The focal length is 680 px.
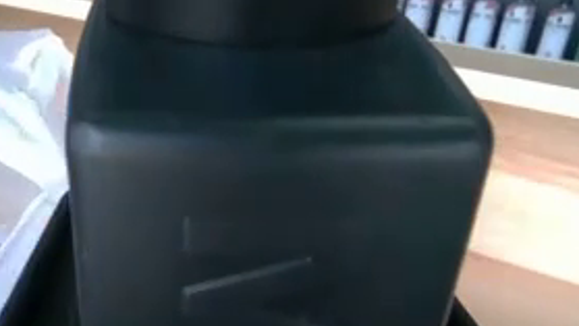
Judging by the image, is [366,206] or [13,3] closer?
[366,206]

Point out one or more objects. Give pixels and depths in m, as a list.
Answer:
- black bottle (266, 206): 0.057 m

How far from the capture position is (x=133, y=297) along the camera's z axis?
0.195 feet

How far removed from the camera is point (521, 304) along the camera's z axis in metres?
0.56

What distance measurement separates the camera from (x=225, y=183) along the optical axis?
0.181ft

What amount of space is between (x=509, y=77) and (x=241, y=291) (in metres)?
0.47

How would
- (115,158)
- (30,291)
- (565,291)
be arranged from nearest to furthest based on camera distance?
(115,158)
(30,291)
(565,291)

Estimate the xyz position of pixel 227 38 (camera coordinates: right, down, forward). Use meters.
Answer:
(-0.006, -0.011, 0.064)

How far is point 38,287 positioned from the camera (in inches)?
3.56

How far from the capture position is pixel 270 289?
60 millimetres

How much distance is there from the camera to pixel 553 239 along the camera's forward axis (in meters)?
0.61

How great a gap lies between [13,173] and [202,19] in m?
0.49

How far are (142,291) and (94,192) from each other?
0.01 meters

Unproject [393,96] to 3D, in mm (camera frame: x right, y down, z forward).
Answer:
(8, -5, 60)

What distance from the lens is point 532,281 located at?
1.980 feet

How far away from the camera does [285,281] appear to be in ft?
0.20

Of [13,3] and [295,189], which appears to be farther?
[13,3]
